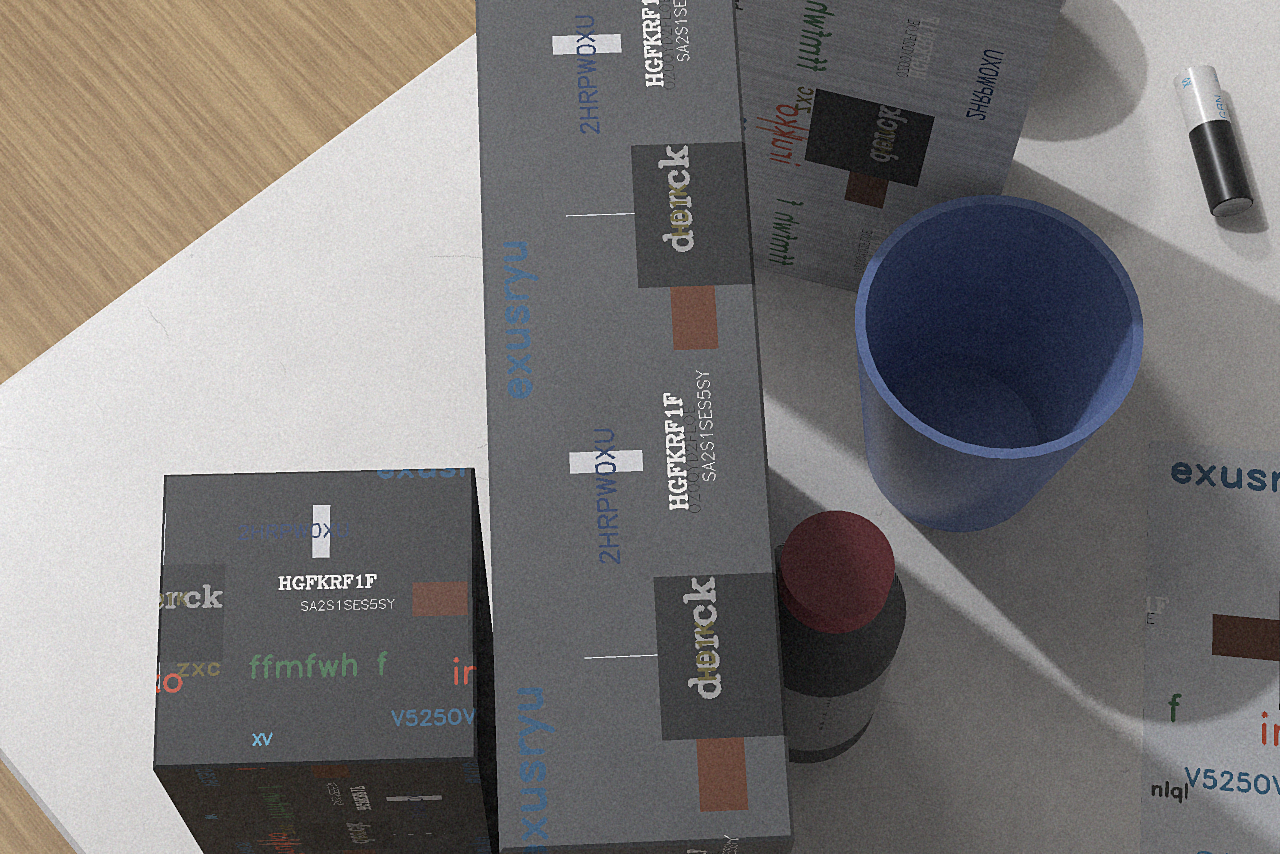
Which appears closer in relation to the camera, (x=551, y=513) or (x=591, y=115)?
(x=551, y=513)

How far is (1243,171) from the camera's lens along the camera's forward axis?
85.8cm

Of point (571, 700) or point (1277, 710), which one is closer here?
point (571, 700)

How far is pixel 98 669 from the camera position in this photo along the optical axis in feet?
2.624

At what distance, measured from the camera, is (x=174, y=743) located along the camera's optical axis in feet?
1.916

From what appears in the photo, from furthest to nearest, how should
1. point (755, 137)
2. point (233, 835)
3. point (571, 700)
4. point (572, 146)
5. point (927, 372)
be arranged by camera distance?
1. point (927, 372)
2. point (755, 137)
3. point (233, 835)
4. point (572, 146)
5. point (571, 700)

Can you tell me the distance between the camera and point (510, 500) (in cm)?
52.2

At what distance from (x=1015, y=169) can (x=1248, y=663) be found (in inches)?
7.14

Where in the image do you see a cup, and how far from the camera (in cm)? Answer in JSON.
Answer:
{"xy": [988, 355], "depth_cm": 82.8}

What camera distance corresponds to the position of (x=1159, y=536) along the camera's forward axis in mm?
822

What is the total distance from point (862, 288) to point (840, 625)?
10.9 centimetres

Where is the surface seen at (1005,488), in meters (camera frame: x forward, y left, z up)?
(0.766, -0.107, -0.018)

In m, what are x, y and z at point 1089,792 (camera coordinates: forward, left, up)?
(0.791, -0.135, -0.110)

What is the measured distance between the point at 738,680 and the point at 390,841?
174mm

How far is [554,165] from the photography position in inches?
21.67

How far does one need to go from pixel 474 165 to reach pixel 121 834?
24.6cm

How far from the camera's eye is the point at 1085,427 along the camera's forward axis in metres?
0.733

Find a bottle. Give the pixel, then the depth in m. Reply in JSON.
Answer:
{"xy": [835, 629], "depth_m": 0.693}

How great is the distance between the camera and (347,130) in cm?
87.2
